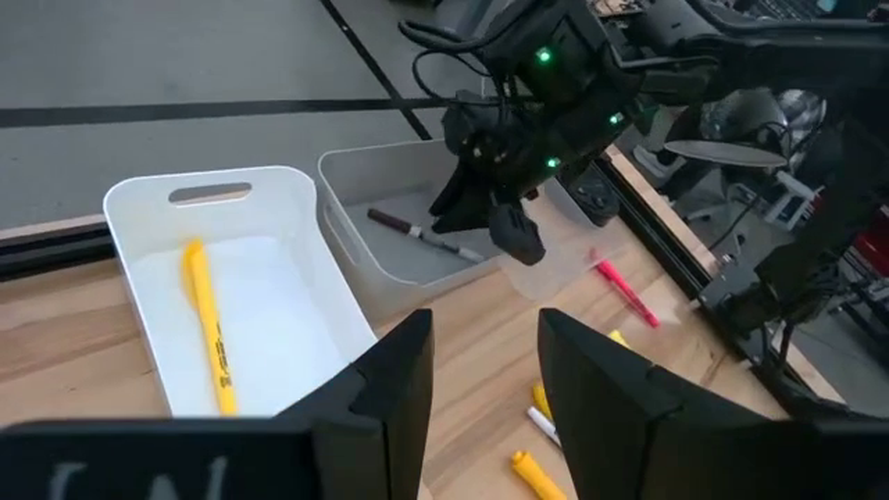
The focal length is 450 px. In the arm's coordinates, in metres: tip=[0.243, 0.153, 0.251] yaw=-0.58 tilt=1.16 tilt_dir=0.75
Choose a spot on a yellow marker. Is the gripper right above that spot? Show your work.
Yellow marker: at (206, 322)
Spot straight below the gripper: below the image
Offset right in the image ≈ -0.080 m
Offset up in the image ≈ 0.121 m
Image right, in the arm's axes = (cos(yaw), sin(yaw)) = (cos(-0.58), sin(-0.58)) = (0.836, -0.548)
Image up, in the arm's axes = (-sin(yaw), cos(yaw)) = (0.548, 0.836)
Move = offset right × image right + offset up × image up = -0.080 × (0.836, -0.548) + 0.121 × (0.548, 0.836) = (-0.001, 0.145) m
Goal = tip + move = (0.243, 0.153) + (-0.001, 0.145) = (0.242, 0.298) m
Length of the move = √((-0.001)² + 0.145²) = 0.145 m
Lined up (within 0.02 m)? 0.145 ≥ 0.02, so no
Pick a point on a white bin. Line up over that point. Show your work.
White bin: at (146, 271)
Spot straight below the gripper: below the image
Offset right in the image ≈ -0.132 m
Offset up in the image ≈ 0.152 m
Image right, in the arm's axes = (cos(yaw), sin(yaw)) = (cos(-0.58), sin(-0.58)) = (0.836, -0.548)
Image up, in the arm's axes = (-sin(yaw), cos(yaw)) = (0.548, 0.836)
Move = offset right × image right + offset up × image up = -0.132 × (0.836, -0.548) + 0.152 × (0.548, 0.836) = (-0.027, 0.199) m
Goal = tip + move = (0.243, 0.153) + (-0.027, 0.199) = (0.216, 0.352) m
Length of the move = √((-0.027)² + 0.199²) = 0.201 m
Already lined up (within 0.02 m)? 0.201 ≥ 0.02, so no
